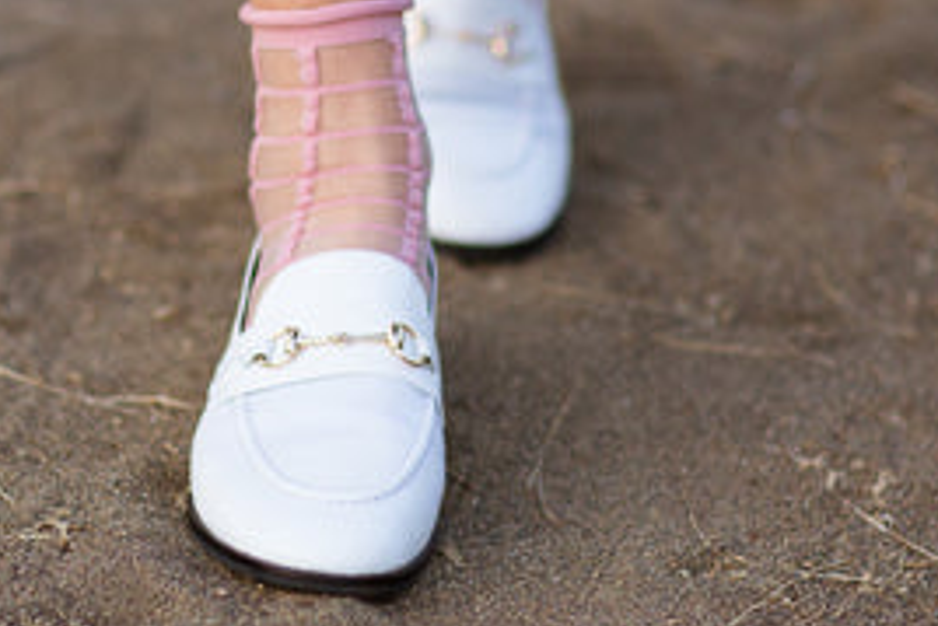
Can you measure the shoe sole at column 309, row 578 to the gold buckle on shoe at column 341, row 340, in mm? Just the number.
93
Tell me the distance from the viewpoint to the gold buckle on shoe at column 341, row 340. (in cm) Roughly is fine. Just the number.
92
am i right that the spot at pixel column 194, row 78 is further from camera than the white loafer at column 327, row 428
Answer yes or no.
Yes.
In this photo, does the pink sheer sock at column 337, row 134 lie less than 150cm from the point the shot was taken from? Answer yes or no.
Yes.
